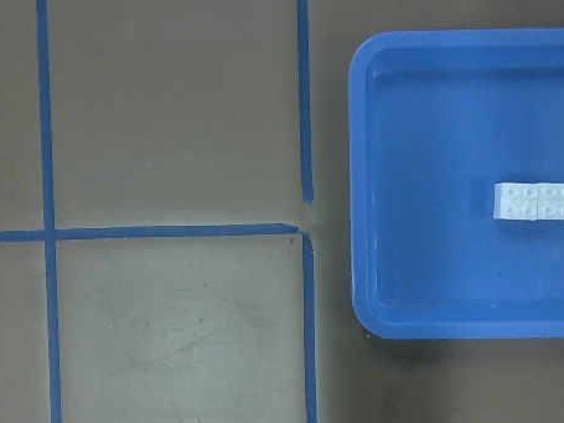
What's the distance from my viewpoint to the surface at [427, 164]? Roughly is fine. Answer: 53 centimeters
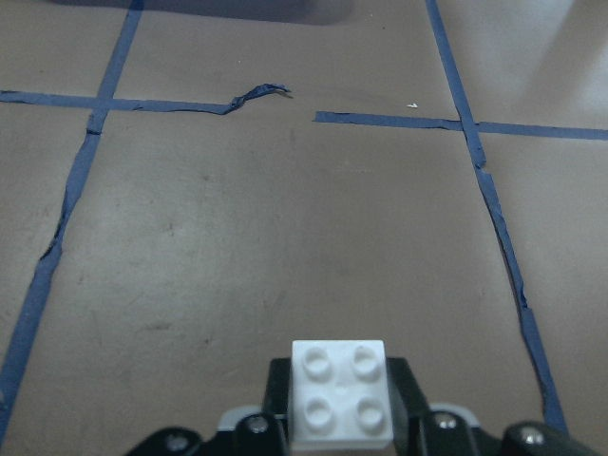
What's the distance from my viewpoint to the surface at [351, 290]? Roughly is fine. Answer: 22 centimeters
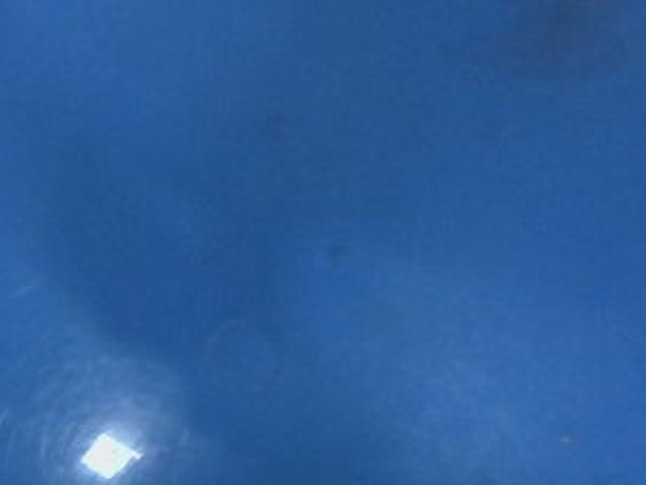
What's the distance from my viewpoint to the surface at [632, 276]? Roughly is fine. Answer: 23 centimeters
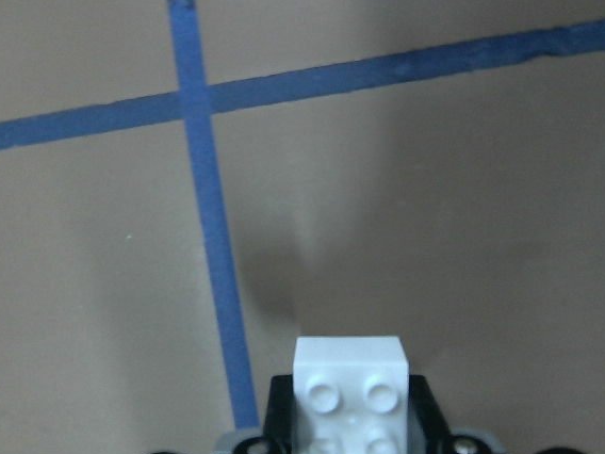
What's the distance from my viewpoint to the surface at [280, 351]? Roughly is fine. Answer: 19 centimeters
